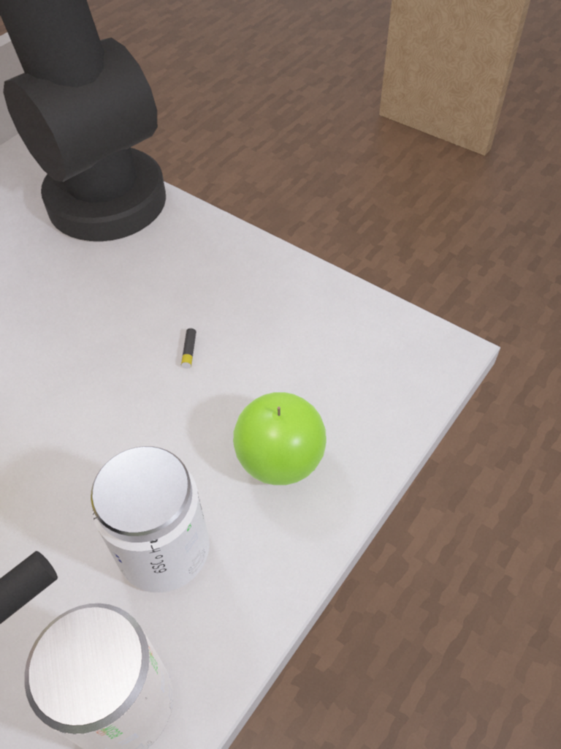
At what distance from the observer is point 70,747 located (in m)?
0.481

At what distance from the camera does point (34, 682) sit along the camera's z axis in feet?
1.321

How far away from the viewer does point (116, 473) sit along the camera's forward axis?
485 millimetres

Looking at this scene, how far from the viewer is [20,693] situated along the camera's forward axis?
0.502 meters

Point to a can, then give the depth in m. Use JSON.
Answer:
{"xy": [98, 679], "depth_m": 0.403}

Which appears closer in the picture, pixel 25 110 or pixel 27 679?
pixel 27 679

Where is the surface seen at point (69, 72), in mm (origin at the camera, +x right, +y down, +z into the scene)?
(-204, -290, 663)

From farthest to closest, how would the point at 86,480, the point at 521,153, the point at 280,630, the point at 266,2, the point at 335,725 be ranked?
the point at 266,2 → the point at 521,153 → the point at 335,725 → the point at 86,480 → the point at 280,630

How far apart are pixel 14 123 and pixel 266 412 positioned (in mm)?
440

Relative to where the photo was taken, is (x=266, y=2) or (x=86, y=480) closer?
(x=86, y=480)

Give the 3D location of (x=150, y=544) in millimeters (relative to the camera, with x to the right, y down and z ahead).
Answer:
(-89, 116, 471)

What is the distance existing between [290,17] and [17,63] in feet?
5.514

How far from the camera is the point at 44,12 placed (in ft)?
2.056

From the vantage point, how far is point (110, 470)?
0.486 meters

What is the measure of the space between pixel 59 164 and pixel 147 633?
46.2cm

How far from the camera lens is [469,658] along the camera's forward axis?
108.1 centimetres

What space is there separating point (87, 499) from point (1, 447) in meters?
0.102

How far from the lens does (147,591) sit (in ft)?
1.768
